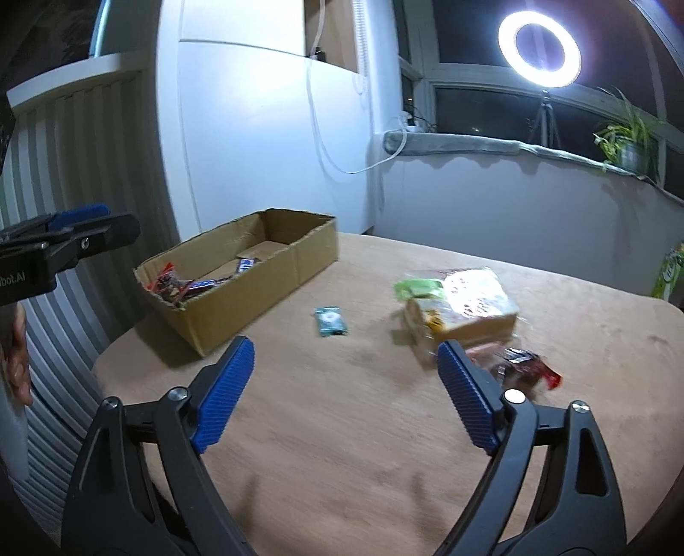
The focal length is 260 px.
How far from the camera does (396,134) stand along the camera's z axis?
726mm

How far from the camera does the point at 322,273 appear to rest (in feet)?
1.186

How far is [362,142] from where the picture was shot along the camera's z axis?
737mm

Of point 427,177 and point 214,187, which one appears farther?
point 427,177

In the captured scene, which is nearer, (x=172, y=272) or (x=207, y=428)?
(x=207, y=428)

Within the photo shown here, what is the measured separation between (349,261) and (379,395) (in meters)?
0.231

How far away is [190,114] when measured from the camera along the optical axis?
0.291 meters

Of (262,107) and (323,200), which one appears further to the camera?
(323,200)

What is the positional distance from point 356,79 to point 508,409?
83.4cm

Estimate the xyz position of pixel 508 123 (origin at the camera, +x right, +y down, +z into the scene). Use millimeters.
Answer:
(905, -808, 1070)

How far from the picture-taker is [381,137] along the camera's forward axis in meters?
0.753

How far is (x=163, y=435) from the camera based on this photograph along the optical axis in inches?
1.85

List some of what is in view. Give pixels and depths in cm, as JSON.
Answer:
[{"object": "open cardboard box", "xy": [257, 294], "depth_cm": 26.7}, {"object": "red-wrapped candy", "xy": [528, 367], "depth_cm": 15.0}, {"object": "small green packet", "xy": [330, 321], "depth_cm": 26.2}, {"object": "white cabinet", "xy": [257, 128], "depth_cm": 41.1}, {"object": "tan table", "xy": [342, 449], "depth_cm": 14.4}]

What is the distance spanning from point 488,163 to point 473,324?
625mm

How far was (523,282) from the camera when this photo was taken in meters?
0.299

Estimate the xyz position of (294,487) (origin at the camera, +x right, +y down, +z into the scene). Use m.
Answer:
(-0.030, 0.133, 0.119)

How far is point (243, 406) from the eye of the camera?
0.574ft

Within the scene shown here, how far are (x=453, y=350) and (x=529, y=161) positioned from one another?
0.742 meters
